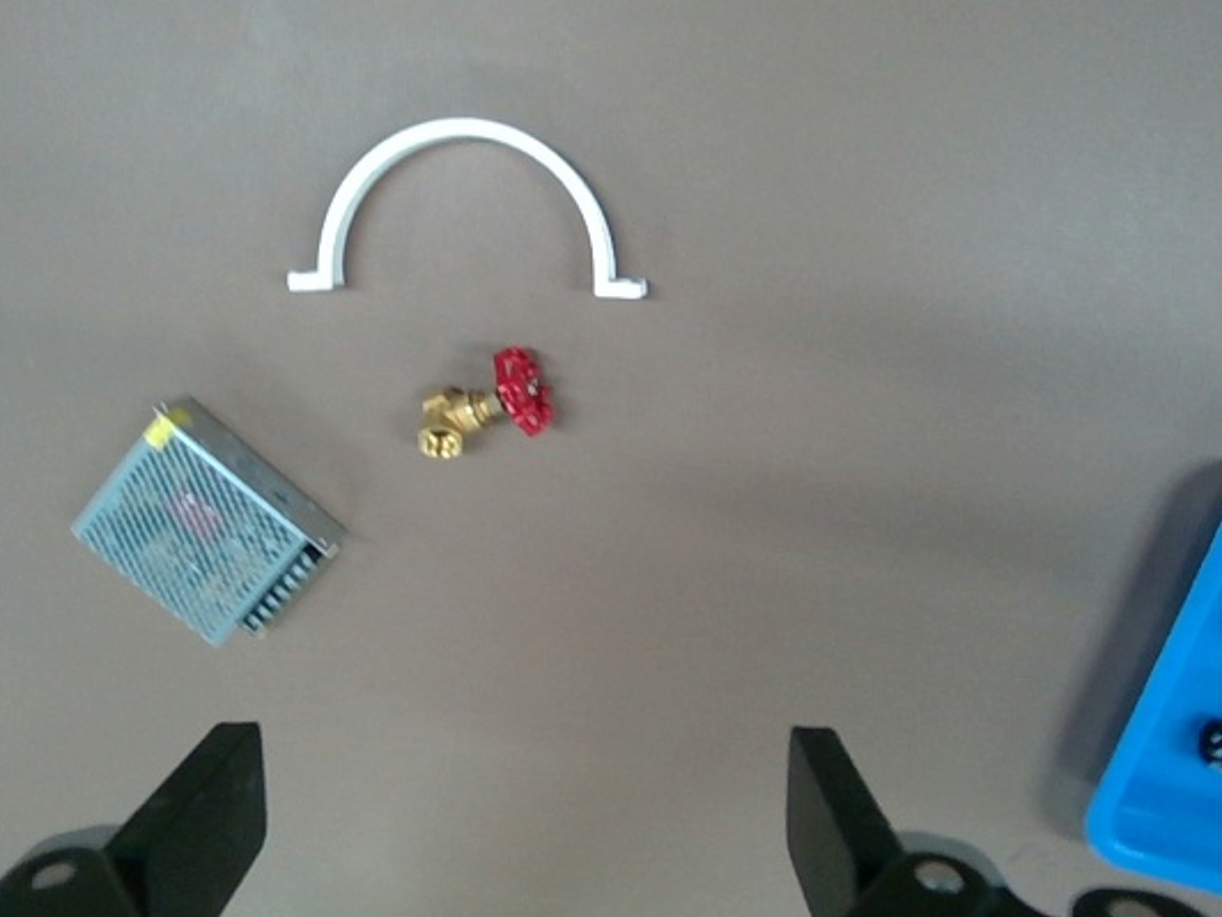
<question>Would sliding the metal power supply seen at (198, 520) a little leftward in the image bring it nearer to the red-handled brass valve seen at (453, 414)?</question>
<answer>no</answer>
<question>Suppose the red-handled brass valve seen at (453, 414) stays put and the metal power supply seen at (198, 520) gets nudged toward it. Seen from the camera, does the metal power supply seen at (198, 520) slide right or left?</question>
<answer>right</answer>
